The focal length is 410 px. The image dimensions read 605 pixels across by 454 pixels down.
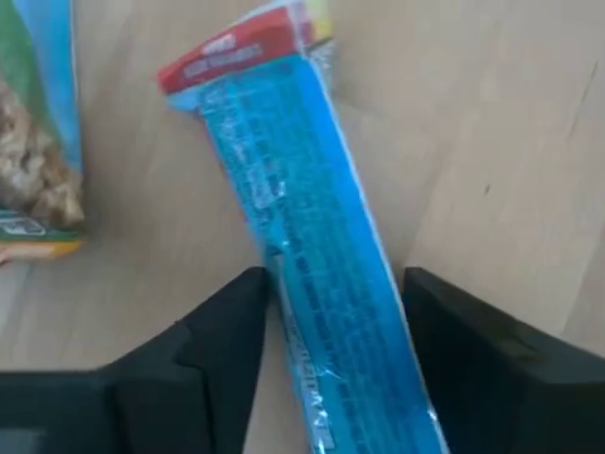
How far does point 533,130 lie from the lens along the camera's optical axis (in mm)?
103

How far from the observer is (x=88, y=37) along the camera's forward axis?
103 millimetres

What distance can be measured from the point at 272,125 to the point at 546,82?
0.07 meters

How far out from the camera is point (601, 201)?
0.339 ft

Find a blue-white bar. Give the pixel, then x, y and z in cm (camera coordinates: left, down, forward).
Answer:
(299, 191), at (0.1, -0.7, 8.2)

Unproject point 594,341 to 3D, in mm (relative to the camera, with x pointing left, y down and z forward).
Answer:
(-74, 29, 103)

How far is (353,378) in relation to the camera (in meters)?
0.08

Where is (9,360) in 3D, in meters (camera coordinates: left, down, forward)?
(0.076, 0.034, 0.103)

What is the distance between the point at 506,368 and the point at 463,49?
0.08 meters

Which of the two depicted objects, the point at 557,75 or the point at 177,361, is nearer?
the point at 177,361

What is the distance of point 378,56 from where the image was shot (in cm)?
10.3

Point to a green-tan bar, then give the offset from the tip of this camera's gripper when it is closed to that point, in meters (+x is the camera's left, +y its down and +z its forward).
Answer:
[3,151], offset (0.073, -0.035, -0.025)

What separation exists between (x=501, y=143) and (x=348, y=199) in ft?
0.16

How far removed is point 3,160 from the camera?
8.5cm

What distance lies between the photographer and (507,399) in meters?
0.06

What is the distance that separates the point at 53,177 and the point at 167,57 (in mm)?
41

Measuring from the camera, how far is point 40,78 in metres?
0.09

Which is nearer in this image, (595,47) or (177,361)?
(177,361)
